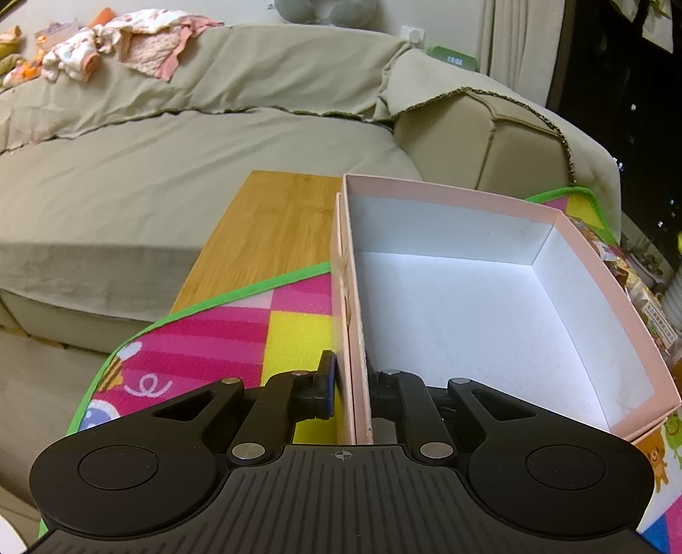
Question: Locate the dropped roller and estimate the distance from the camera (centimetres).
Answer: I can't answer that: there isn't a dropped roller in the photo.

Question: Is the point at (107, 196) more remote from the camera than the point at (355, 246)?
Answer: yes

Question: the depth at the point at (196, 187)? Tell me briefly.
Answer: The depth is 45.0cm.

Question: Find the distance between the pink box at (469, 299) and the camera. Tell me briefly.
Answer: Its depth is about 21.3cm.

Question: Distance from the wooden board at (273, 230) to the point at (522, 223)? Tell me briefly.
Answer: About 21.0cm, straight-line.

